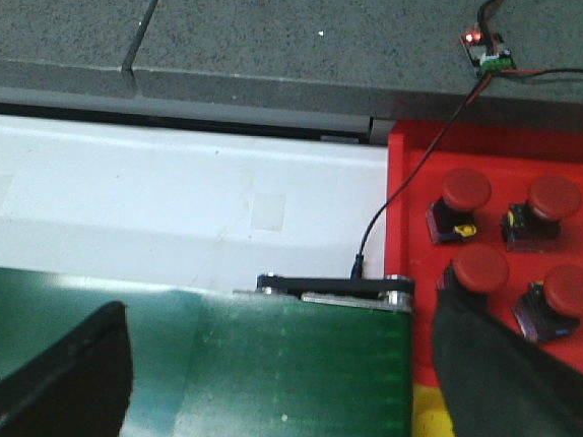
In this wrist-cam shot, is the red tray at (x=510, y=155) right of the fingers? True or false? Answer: True
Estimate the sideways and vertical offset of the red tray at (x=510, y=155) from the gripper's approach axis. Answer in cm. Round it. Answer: The sideways and vertical offset from the gripper's axis to the red tray at (x=510, y=155) is 22 centimeters to the right and 6 centimeters down.
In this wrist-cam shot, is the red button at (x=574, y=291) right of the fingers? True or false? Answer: True
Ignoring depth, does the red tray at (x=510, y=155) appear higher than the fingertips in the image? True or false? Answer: True.
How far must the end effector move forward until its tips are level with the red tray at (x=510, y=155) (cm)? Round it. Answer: Roughly 37 centimeters ahead of the tips.
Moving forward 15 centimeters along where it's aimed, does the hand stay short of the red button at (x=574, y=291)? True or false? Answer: True
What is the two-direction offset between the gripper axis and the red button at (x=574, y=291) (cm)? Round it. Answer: Shift 20 centimeters to the right and 11 centimeters down.
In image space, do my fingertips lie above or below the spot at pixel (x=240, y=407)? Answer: In the photo, the fingertips are above the spot at pixel (x=240, y=407).
